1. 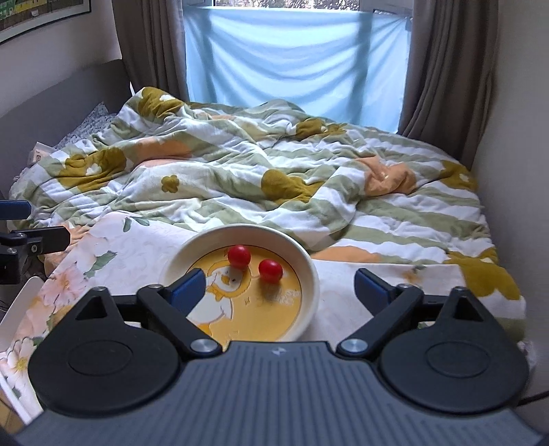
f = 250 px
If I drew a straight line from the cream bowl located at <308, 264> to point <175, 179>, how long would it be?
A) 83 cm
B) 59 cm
B
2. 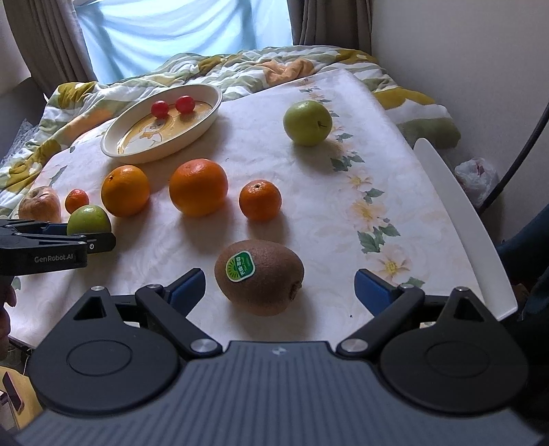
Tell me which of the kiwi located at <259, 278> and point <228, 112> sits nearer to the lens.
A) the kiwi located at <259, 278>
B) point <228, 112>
A
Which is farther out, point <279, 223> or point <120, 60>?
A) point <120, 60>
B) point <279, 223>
A
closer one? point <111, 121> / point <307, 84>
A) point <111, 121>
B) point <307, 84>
B
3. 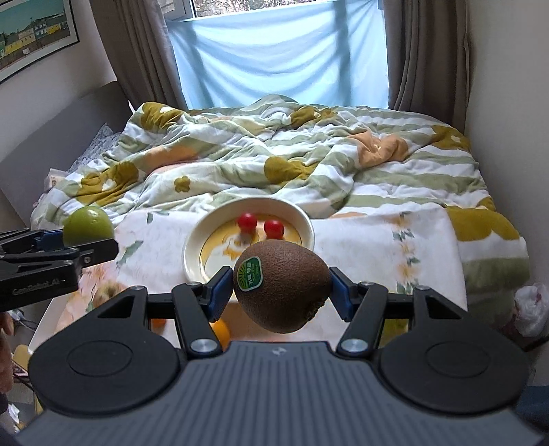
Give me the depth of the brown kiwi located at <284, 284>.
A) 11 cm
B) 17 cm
A
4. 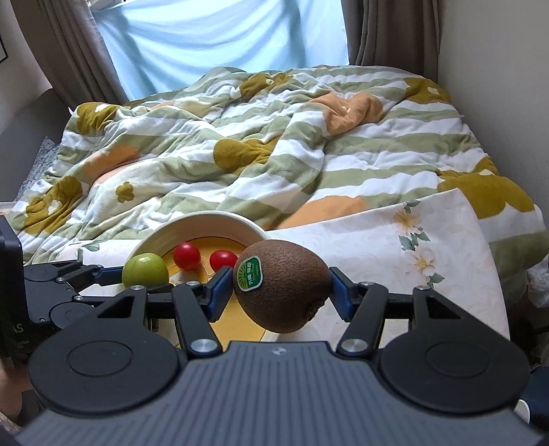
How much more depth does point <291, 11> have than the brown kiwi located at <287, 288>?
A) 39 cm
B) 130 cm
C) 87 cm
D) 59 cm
C
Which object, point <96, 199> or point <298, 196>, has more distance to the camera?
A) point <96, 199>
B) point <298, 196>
A
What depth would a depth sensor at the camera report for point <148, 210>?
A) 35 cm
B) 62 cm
B
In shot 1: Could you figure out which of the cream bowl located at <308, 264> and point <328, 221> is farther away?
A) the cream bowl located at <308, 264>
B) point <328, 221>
B
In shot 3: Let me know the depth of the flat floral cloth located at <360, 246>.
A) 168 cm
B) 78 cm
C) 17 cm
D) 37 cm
D
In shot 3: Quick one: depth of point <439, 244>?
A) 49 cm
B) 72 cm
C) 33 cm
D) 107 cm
C
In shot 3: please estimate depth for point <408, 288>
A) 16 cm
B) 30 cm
B
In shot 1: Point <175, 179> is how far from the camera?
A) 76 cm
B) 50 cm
A
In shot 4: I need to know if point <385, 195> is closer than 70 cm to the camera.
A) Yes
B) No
A
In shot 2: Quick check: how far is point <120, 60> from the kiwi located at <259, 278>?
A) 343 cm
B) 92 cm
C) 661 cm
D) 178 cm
D
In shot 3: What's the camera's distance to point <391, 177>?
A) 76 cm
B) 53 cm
A
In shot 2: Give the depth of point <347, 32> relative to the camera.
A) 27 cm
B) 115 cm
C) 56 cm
B
